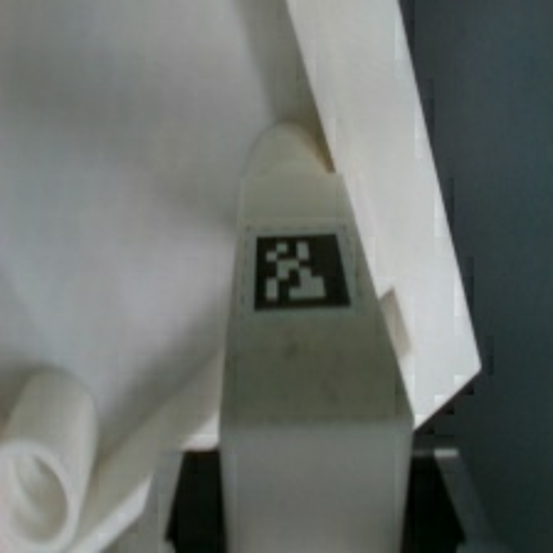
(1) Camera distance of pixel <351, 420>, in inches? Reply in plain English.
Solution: Pixel <351, 420> sits 2.4 in from the camera.
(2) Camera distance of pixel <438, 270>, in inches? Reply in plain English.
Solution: Pixel <438, 270> sits 5.2 in from the camera.
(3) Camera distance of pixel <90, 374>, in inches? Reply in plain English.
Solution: Pixel <90, 374> sits 6.6 in from the camera.
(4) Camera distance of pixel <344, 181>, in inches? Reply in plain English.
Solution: Pixel <344, 181> sits 4.7 in from the camera.
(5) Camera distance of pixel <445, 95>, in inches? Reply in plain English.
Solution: Pixel <445, 95> sits 5.7 in from the camera.
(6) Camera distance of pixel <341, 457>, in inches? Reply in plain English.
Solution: Pixel <341, 457> sits 2.5 in from the camera.
